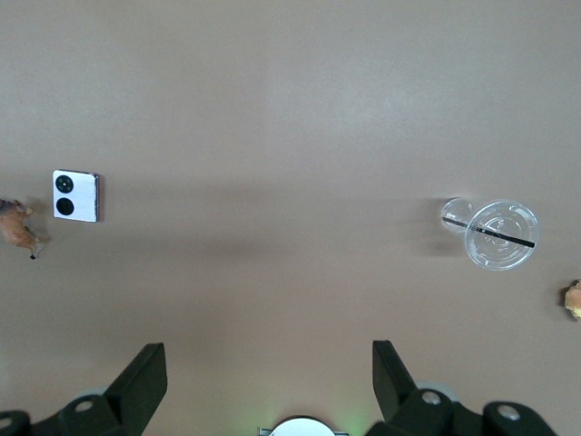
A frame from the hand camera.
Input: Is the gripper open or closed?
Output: It's open.
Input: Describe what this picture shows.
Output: A plain, pale surface holds a phone lying camera-side up, a clear glass with a black straw-like stick in it, and small brown objects at the left and right edges, with black gripper parts along the bottom.
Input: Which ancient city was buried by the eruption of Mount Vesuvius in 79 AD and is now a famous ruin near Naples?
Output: It was Pompeii.
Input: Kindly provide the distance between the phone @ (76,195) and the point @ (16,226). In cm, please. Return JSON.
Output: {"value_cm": 10.6}
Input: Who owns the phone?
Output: Can't tell from the photo.
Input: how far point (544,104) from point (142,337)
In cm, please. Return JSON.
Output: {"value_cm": 81.9}
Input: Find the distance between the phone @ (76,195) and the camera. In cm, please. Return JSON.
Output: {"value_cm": 60.3}
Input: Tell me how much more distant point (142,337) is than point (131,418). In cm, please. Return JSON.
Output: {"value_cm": 55.9}
